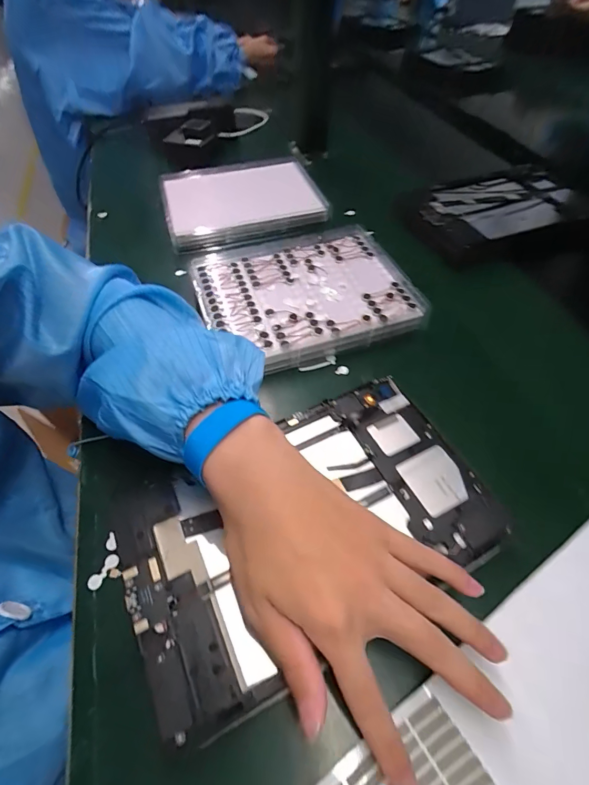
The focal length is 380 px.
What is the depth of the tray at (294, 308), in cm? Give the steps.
Endpoints: (204, 320), (406, 277)
Physical span ≈ 22.6 cm
Span in the image = √((406 - 204)² + (320 - 277)²) = 207 px
Depth = focal length · physical span / span in the image = 380 · 22.6 / 207 = 41.5 cm
